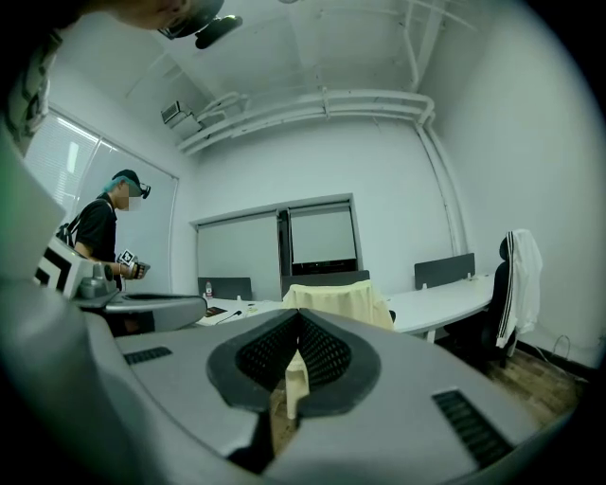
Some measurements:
> Distance of the surface at x=225, y=139 from the lens in centimeters?
About 183 cm
> I'd like the distance from the camera to the surface at x=262, y=308. Use centimeters.
About 113 cm
> The surface at x=252, y=276 — depth in centimeters?
About 158 cm
